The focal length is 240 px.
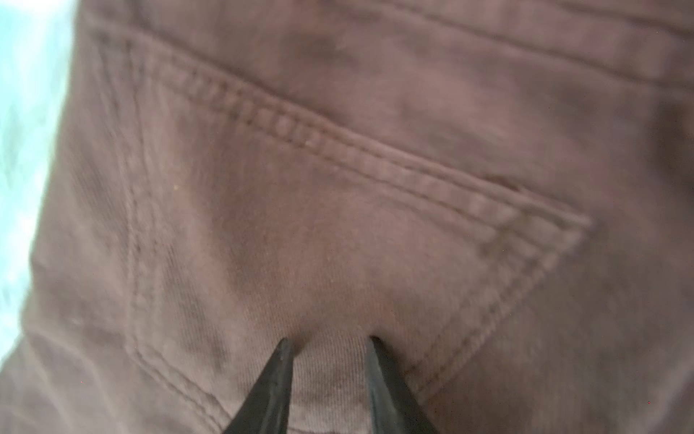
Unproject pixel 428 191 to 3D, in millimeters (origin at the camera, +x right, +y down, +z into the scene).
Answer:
(34, -7, 83)

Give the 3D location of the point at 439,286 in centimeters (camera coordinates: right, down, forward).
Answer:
(4.0, 2.5, 8.8)

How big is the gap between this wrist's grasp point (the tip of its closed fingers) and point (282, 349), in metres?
0.019

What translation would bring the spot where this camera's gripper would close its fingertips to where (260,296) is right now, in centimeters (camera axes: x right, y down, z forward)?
(-3.0, -1.6, 1.4)

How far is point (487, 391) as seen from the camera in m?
0.087

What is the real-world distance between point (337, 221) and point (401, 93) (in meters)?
0.048

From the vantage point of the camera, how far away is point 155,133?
89 mm

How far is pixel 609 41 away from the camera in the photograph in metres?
0.061

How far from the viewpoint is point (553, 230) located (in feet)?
0.244

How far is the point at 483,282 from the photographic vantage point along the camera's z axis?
84 mm

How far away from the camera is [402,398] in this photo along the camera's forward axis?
0.210 feet

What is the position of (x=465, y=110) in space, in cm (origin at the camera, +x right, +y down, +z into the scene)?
(4.1, -2.9, 7.3)

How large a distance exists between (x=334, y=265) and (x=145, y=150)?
8.3cm

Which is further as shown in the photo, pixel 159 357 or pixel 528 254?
pixel 159 357

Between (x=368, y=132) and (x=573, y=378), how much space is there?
0.102m

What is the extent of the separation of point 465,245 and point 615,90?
52 mm

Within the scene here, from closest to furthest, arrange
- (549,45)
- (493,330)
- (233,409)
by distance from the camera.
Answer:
(549,45)
(493,330)
(233,409)

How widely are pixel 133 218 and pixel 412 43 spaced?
0.392 ft

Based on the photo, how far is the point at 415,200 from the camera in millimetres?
86

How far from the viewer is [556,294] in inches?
3.10

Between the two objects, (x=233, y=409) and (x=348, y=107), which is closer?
(x=348, y=107)

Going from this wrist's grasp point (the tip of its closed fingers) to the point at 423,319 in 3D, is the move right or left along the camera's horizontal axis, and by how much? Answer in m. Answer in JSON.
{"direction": "right", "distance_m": 0.036}

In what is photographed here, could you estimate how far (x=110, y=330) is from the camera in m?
0.115

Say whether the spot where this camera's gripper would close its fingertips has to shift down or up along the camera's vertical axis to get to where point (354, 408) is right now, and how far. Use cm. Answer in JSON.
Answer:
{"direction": "down", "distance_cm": 2.3}

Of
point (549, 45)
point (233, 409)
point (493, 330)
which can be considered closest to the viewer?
point (549, 45)

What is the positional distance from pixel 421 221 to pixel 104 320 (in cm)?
14.8
